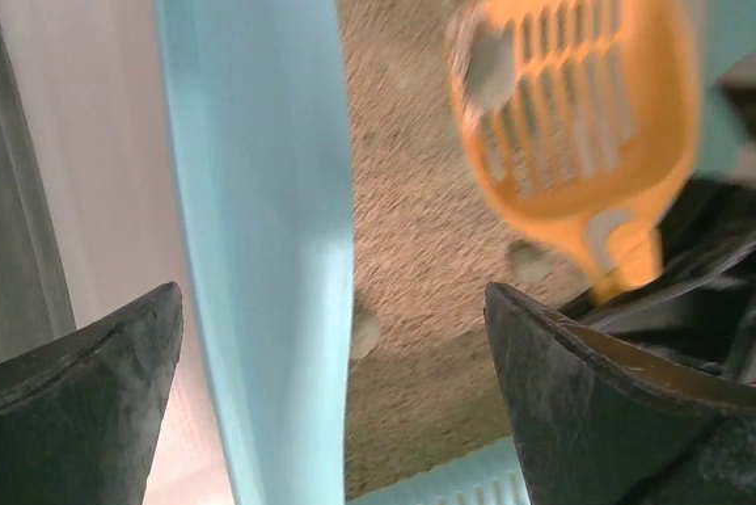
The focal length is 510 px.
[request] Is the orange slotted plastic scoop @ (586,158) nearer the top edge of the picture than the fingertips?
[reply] yes
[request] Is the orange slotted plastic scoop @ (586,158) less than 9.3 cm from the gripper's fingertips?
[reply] no
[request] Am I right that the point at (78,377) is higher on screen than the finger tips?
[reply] no
